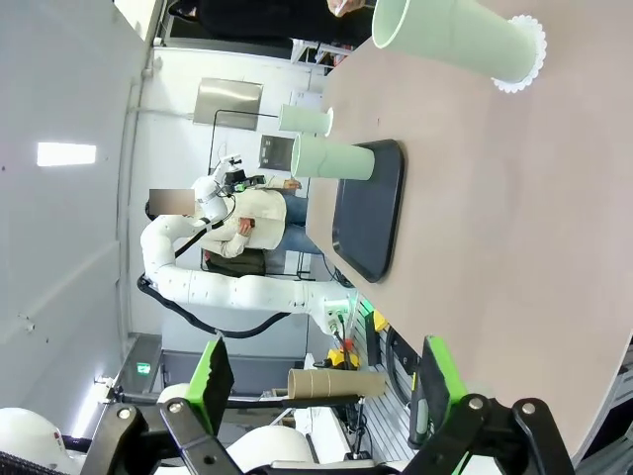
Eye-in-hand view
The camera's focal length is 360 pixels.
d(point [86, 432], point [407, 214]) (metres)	3.65
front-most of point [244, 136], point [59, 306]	point [59, 306]
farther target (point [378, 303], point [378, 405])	point [378, 405]
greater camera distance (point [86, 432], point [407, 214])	point [86, 432]
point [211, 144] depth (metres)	4.15
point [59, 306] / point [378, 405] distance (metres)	2.63
